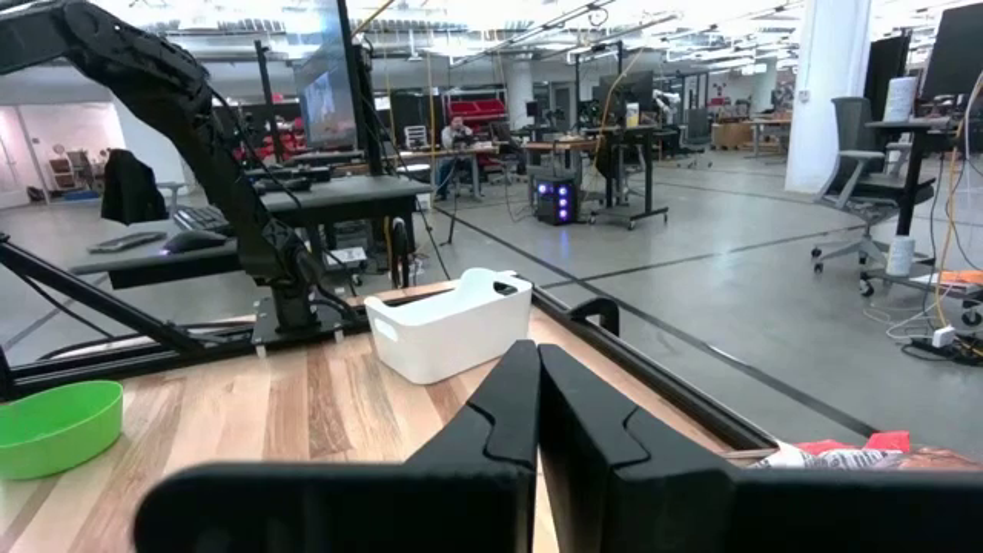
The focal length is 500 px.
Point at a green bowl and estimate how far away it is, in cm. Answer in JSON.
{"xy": [80, 435], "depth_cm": 47.3}
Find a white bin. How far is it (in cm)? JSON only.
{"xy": [438, 335], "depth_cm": 57.2}
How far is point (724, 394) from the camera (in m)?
2.066
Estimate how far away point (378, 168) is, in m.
1.538
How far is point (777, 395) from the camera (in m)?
2.027
